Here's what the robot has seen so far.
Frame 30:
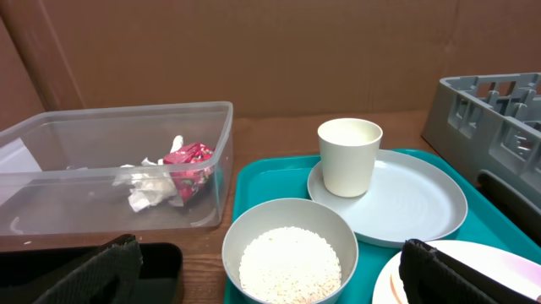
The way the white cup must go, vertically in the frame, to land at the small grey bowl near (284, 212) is down.
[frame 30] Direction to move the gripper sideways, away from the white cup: left.
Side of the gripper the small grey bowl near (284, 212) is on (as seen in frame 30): right
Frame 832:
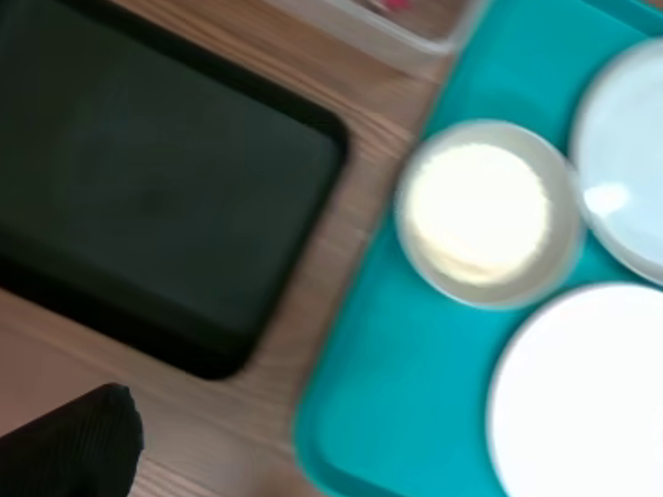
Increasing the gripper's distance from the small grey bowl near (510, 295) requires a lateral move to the left.
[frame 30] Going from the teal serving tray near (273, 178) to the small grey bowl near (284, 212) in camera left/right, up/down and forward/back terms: 11 millimeters to the right, 27 millimeters down and 110 millimeters back.
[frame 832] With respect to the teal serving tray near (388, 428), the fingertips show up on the right side of the frame.
